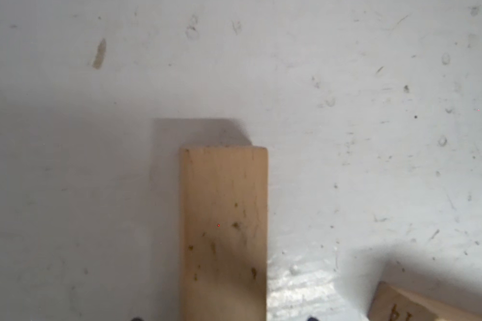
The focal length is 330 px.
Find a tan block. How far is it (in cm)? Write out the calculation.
Pixel: (222, 247)
Endpoints: (179, 284), (267, 284)
Apparent size = 267 - 179 = 88 px
Real size ≈ 2.6 cm
Depth = focal length × real size / apparent size = 330 × 2.6 / 88 = 9.8 cm
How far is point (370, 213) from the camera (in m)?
0.118
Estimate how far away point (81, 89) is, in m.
0.096
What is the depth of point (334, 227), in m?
0.115
